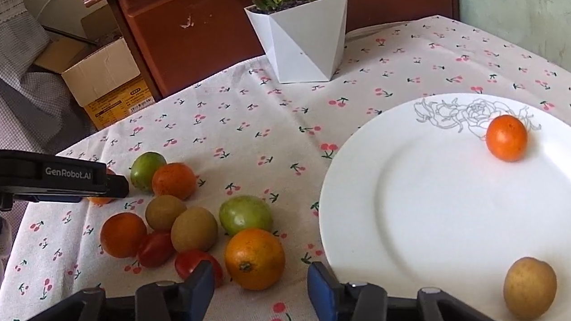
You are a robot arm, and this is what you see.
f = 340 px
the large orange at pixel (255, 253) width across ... 1.2 inches
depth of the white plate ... 6.9 inches
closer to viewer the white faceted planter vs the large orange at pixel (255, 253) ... the large orange
